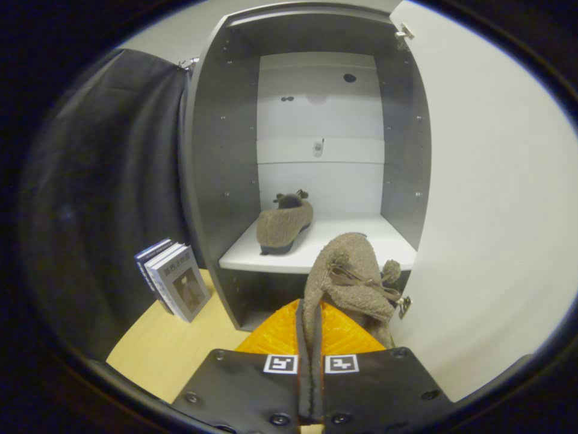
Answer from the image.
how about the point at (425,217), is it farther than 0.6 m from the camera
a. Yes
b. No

b.

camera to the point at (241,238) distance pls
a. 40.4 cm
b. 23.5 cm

a.

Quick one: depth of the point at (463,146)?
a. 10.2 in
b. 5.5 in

b.

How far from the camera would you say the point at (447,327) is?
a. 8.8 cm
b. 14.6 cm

b.

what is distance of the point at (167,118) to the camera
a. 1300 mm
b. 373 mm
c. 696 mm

c.

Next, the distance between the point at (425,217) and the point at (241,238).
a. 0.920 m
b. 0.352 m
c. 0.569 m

b.

